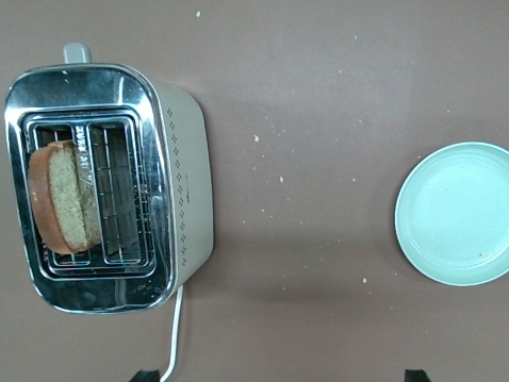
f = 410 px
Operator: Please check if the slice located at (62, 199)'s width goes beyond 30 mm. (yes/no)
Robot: Yes.
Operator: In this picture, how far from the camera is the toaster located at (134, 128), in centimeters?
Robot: 39.0 cm.
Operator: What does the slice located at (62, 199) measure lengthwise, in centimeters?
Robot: 10.3 cm.
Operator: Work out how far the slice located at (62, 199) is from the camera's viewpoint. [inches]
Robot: 14.6 in.
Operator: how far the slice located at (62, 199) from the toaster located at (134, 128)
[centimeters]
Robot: 9.2 cm.
